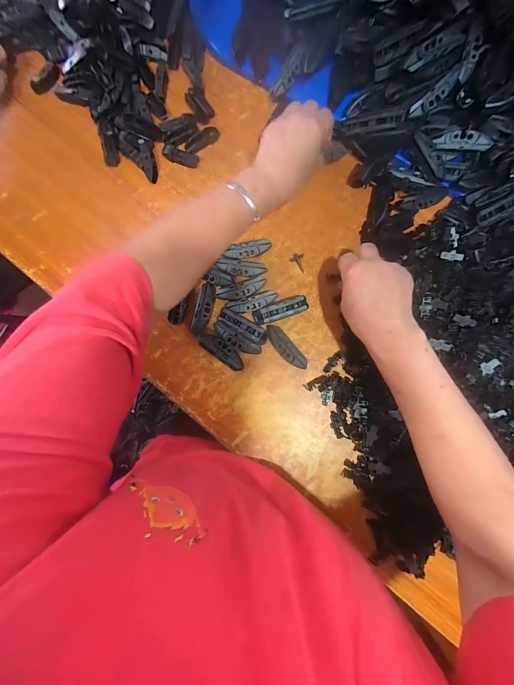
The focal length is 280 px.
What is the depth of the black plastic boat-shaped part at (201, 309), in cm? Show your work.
Opposite edges: (209, 283), (196, 336)
Real size ≈ 7.3 cm
Apparent size = √((209 - 196)² + (336 - 283)²) = 55 px
Distance = focal length × real size / apparent size = 280 × 7.3 / 55 = 37.2 cm
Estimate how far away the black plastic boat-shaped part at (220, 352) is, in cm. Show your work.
Opposite edges: (199, 336), (243, 368)
Real size ≈ 7.3 cm
Apparent size = √((243 - 199)² + (368 - 336)²) = 54 px
Distance = focal length × real size / apparent size = 280 × 7.3 / 54 = 37.9 cm
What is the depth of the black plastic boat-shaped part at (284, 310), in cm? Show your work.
Opposite edges: (253, 319), (307, 301)
Real size ≈ 7.7 cm
Apparent size = √((307 - 253)² + (319 - 301)²) = 57 px
Distance = focal length × real size / apparent size = 280 × 7.7 / 57 = 37.8 cm
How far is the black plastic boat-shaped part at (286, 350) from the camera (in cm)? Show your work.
Opposite edges: (267, 326), (304, 370)
Real size ≈ 7.7 cm
Apparent size = √((304 - 267)² + (370 - 326)²) = 57 px
Distance = focal length × real size / apparent size = 280 × 7.7 / 57 = 37.8 cm
